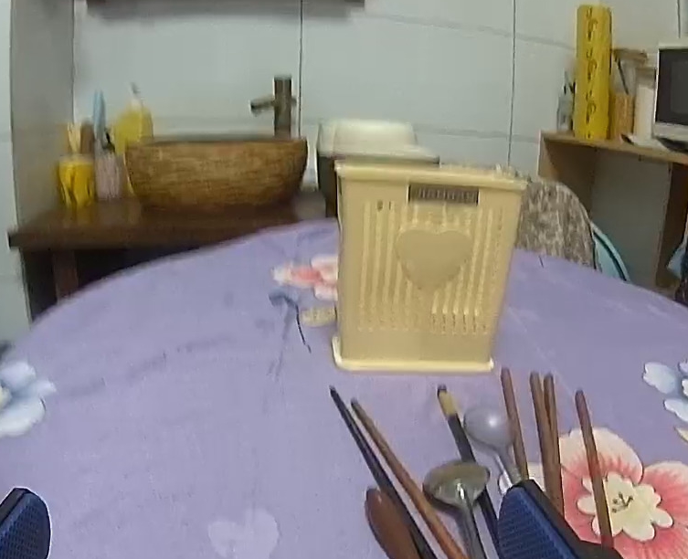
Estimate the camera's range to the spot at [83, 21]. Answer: It's about 1.226 metres away.
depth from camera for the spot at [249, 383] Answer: Around 0.402 metres.
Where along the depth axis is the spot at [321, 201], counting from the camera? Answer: The camera is 1.163 metres from the spot at [321, 201].
